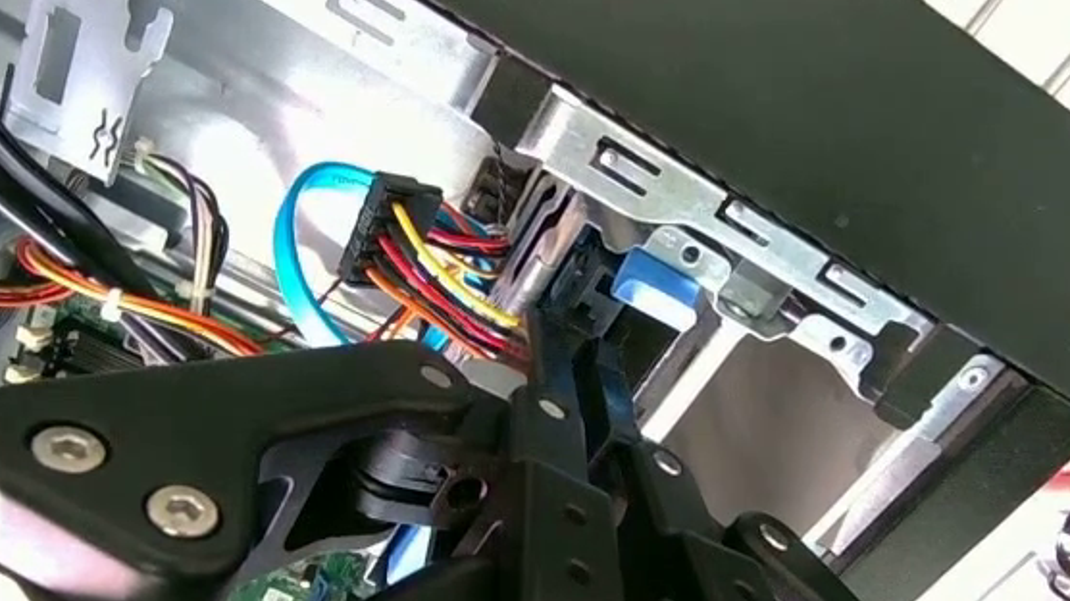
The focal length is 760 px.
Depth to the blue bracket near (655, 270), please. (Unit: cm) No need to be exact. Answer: Roughly 14 cm from the viewpoint.
